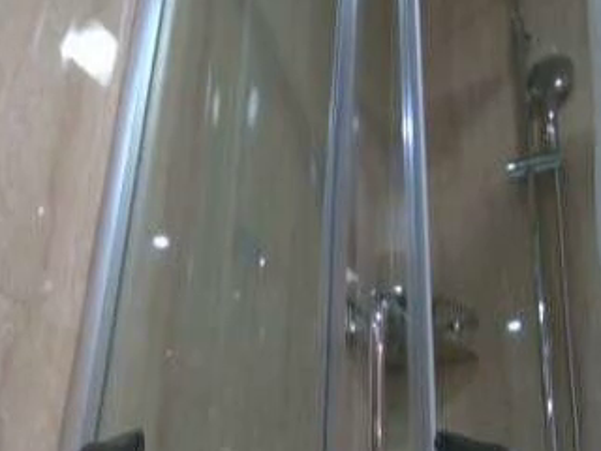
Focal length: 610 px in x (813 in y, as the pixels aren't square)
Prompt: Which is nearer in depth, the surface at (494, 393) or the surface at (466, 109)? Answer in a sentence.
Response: The nearer to the camera, of the surface at (494, 393) and the surface at (466, 109), is the surface at (494, 393).

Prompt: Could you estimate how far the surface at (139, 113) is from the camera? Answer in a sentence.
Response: The surface at (139, 113) has a depth from the camera of 0.94m.

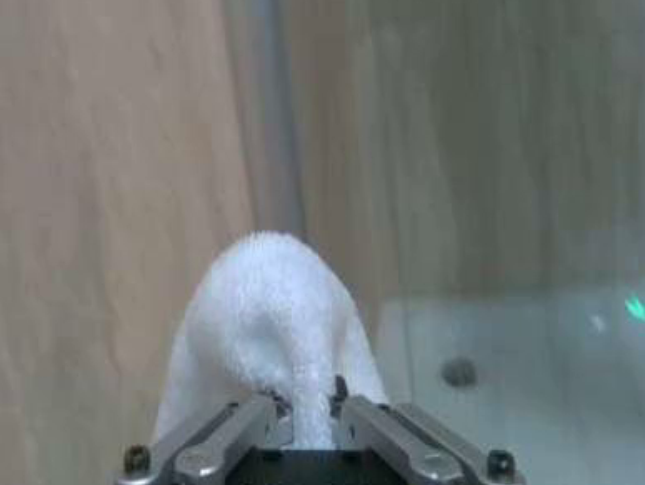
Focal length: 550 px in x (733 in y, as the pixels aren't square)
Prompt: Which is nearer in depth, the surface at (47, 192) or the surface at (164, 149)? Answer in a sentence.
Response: The nearer to the camera, of the surface at (47, 192) and the surface at (164, 149), is the surface at (47, 192).

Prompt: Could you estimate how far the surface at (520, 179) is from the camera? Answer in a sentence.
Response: The surface at (520, 179) has a depth from the camera of 0.67m.

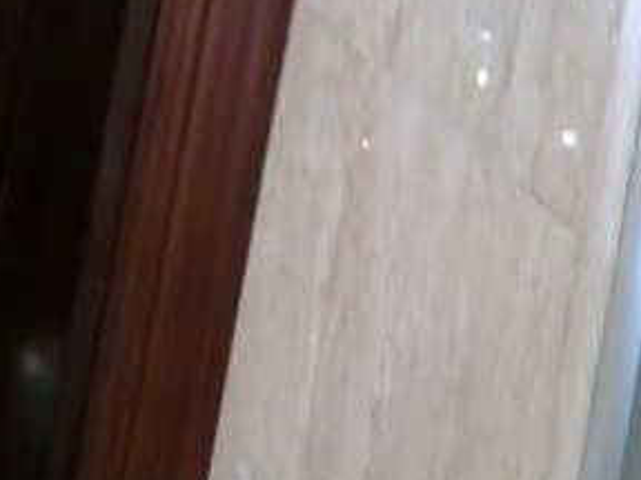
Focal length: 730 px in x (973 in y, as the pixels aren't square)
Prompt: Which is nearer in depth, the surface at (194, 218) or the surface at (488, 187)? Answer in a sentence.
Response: The nearer to the camera, of the surface at (194, 218) and the surface at (488, 187), is the surface at (194, 218).

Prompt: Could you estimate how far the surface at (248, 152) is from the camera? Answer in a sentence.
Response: The surface at (248, 152) has a depth from the camera of 0.37m.

